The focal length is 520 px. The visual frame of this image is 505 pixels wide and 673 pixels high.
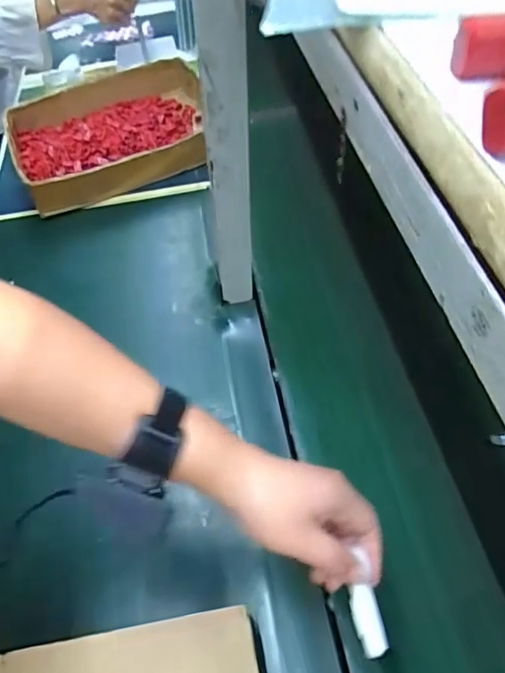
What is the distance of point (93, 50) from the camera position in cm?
117.2

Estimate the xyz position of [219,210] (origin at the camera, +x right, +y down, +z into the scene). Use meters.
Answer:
(-0.037, -0.139, 0.562)

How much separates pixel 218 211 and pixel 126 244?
266mm

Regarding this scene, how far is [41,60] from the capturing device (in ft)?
3.144

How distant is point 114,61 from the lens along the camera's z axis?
1085 mm

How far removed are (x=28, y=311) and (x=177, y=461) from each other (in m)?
0.146

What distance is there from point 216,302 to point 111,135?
15.76 inches

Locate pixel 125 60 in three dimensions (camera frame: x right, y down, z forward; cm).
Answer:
(-27.7, -60.0, 108.7)

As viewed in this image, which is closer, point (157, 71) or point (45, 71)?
point (157, 71)

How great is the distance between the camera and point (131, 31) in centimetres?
118.9

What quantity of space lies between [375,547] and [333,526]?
0.106ft

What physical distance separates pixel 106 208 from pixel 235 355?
14.05 inches

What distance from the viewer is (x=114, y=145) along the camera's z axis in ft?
2.787

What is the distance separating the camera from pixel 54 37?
3.842ft

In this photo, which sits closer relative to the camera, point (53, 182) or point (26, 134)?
point (53, 182)

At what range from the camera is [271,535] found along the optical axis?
35.6cm

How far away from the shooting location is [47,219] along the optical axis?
82.1cm

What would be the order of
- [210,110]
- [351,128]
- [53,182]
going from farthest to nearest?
[53,182], [210,110], [351,128]

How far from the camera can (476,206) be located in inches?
5.04

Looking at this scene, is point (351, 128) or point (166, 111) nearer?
point (351, 128)

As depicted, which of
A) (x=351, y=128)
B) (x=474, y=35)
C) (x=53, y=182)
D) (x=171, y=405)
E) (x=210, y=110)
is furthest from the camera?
(x=53, y=182)

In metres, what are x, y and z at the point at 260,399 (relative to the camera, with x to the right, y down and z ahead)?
(0.009, 0.083, 0.700)

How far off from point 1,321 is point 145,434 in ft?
0.403
